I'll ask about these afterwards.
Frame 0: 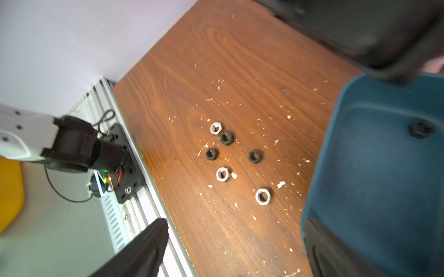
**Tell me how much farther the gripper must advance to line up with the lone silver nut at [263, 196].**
131 mm

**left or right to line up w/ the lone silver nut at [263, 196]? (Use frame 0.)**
right

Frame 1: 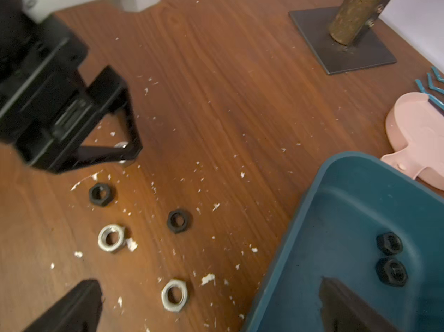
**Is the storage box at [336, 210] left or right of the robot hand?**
right

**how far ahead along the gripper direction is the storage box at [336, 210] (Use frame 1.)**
169 mm

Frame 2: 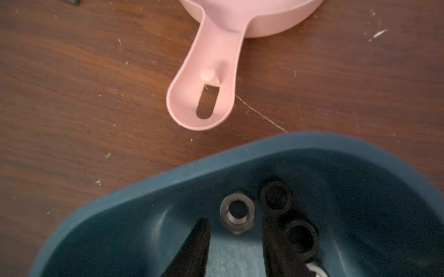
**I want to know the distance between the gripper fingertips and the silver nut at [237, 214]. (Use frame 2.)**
18 mm

